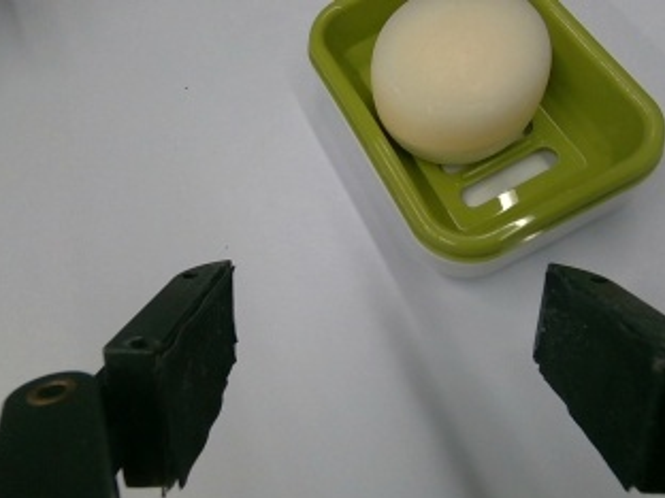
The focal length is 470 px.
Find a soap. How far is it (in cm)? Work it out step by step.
Pixel: (461, 73)
Edge pixels: (369, 86), (546, 86)
Apparent size = 546 - 369 = 177 px
Real size ≈ 6.4 cm
Depth = focal length * real size / apparent size = 470 * 6.4 / 177 = 17.0 cm
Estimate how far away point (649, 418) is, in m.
0.07
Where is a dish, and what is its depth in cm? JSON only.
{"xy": [625, 137], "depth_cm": 16.4}
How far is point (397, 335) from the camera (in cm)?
18.1
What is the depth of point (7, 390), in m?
0.21
